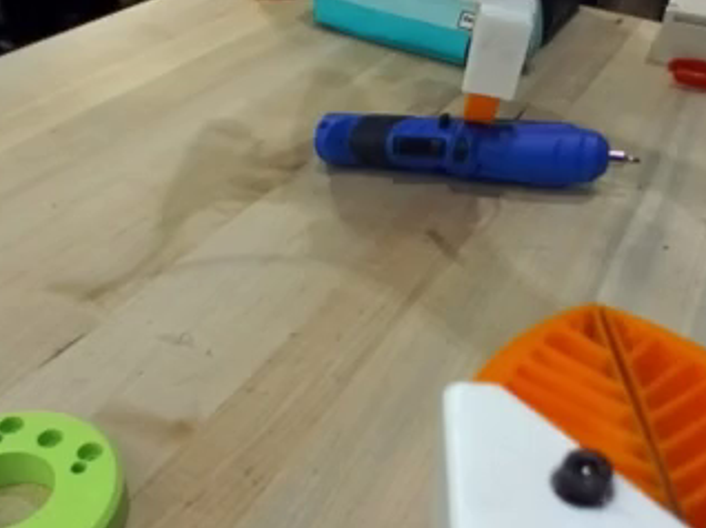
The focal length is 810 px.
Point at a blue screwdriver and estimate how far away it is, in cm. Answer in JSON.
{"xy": [531, 154], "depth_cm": 52.6}
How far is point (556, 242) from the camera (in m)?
0.502
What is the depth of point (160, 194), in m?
0.513
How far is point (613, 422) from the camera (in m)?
0.111
